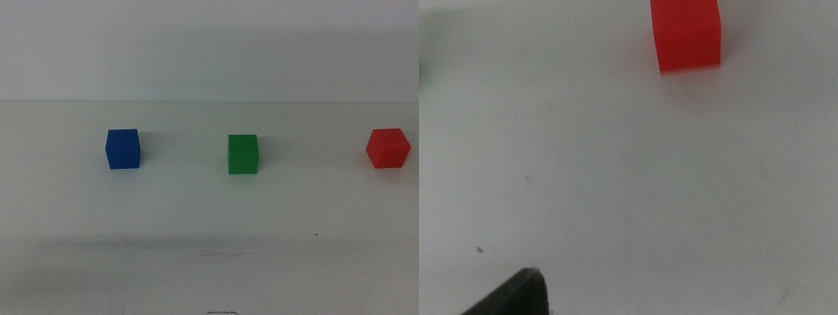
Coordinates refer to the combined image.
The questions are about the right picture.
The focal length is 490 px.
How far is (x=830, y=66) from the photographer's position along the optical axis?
1.235ft

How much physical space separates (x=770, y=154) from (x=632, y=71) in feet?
0.43

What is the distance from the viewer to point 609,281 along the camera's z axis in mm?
336

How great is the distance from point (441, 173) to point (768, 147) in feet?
0.81

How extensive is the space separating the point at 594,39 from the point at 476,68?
0.330 ft

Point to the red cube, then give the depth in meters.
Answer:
[687, 24], 0.346 meters

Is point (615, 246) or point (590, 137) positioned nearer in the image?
point (615, 246)

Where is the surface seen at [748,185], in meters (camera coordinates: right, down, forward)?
(0.087, 0.020, 0.348)

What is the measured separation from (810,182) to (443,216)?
0.883ft

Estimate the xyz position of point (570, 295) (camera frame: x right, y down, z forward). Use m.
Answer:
(-0.039, 0.095, 0.337)

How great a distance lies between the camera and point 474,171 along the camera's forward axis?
0.39 m

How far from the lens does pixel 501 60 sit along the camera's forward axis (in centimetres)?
42.4

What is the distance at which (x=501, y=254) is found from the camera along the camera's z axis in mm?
356

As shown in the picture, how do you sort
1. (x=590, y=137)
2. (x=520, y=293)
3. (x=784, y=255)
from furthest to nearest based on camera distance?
(x=590, y=137) > (x=784, y=255) > (x=520, y=293)

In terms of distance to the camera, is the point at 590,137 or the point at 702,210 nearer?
the point at 702,210

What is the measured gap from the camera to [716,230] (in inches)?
13.31

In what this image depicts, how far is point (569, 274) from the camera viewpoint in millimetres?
343

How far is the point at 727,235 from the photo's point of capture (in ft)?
1.10
